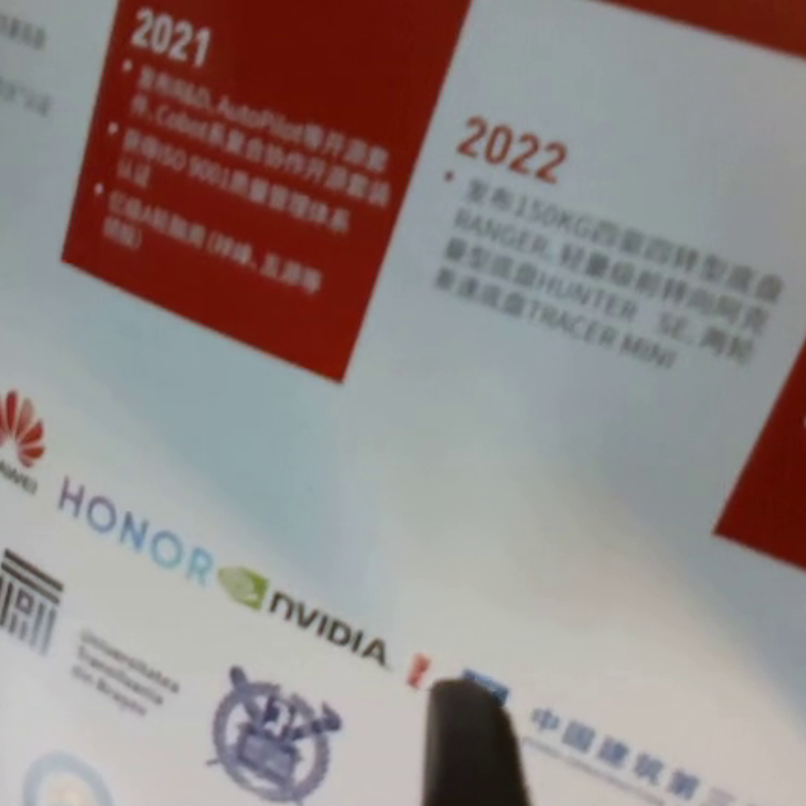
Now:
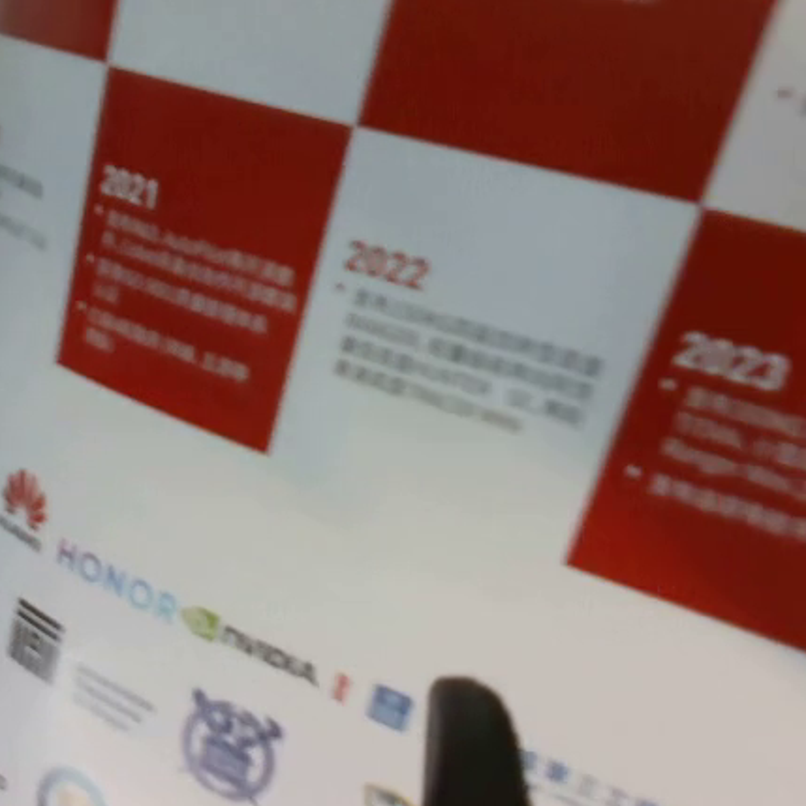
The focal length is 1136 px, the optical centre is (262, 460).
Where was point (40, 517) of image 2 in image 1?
[36, 451]
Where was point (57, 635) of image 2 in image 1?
[54, 596]
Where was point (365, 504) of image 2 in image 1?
[465, 449]
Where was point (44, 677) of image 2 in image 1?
[35, 645]
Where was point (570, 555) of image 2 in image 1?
[724, 523]
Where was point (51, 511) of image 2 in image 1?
[49, 445]
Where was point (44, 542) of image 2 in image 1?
[40, 482]
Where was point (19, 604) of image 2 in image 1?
[5, 556]
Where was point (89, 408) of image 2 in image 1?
[108, 322]
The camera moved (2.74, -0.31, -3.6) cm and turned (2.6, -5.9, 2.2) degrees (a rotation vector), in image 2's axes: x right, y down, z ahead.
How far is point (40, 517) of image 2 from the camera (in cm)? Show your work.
Same point in image 1: (36, 451)
Lens distortion: small
Without the rotation = (36, 451) rotated by (-2.6, 5.9, -2.2) degrees = (156, 509)
Parallax in x = 156 - 40 = 116 px
Pixels from centre = 156 - 262 = -106 px
Depth = (focal length × move right - pixels from centre × move ahead) / parallax = (1136 × 2.74 - (-106) × (-3.6)) / 116 = (3112.64 - 381.6) / 116 = 2731.04 / 116 = 23.5 cm
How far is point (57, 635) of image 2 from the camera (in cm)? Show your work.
Same point in image 1: (54, 596)
Lens distortion: small
Without the rotation = (54, 596) rotated by (-2.6, 5.9, -2.2) degrees = (178, 652)
Parallax in x = 178 - 57 = 121 px
Pixels from centre = 178 - 262 = -84 px
Depth = (focal length × move right - pixels from centre × move ahead) / parallax = (1136 × 2.74 - (-84) × (-3.6)) / 121 = (3112.64 - 302.4) / 121 = 2810.24 / 121 = 23.2 cm
